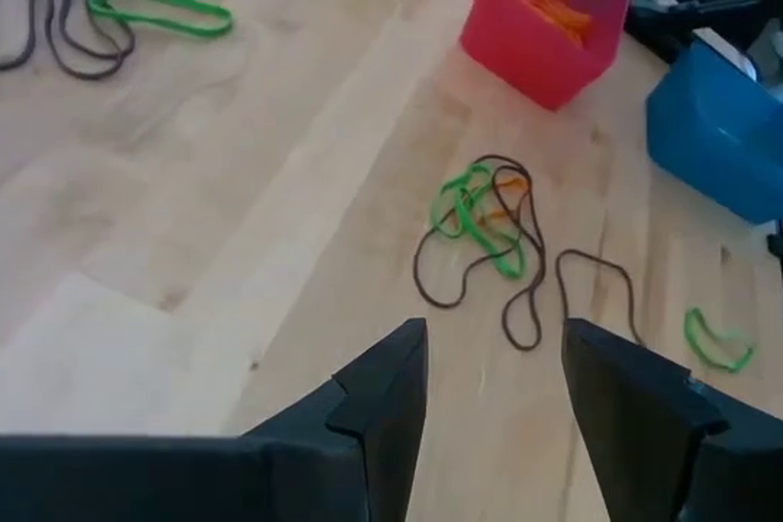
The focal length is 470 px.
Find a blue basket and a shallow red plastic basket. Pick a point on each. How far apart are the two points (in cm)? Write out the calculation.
Blue basket: at (728, 139), depth ≈ 42.4 cm
Shallow red plastic basket: at (512, 41), depth ≈ 38.8 cm
Gap in the image plane ≈ 21.4 cm
Depth gap = 42.4 − 38.8 = 3.6 cm
Total distance = √(gap in the image plane² + depth gap²) = √(21.4² + 3.6²) = 21.7 cm
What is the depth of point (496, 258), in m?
0.328
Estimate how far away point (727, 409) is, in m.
0.065
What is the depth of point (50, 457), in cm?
3.5
